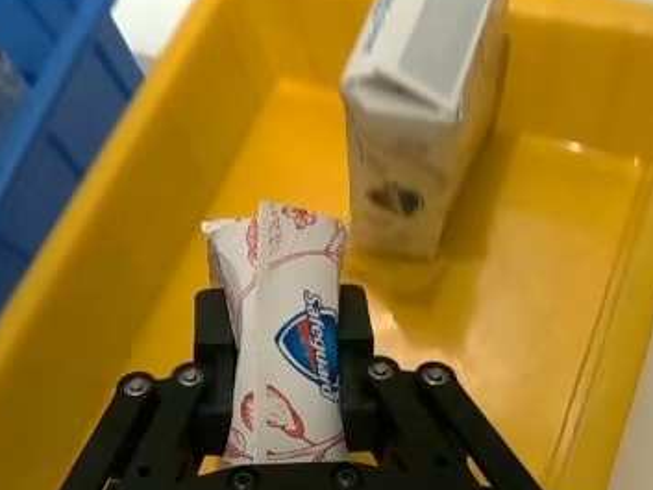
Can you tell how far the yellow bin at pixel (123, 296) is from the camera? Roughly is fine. About 27 centimetres.
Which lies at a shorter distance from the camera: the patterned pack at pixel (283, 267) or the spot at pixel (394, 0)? The patterned pack at pixel (283, 267).
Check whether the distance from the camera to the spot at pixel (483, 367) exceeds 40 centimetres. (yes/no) No.
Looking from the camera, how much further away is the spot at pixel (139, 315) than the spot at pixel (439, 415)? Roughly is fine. About 13 centimetres.
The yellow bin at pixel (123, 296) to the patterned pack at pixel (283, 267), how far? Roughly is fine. About 12 centimetres.
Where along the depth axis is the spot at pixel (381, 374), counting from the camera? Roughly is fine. About 16 centimetres.
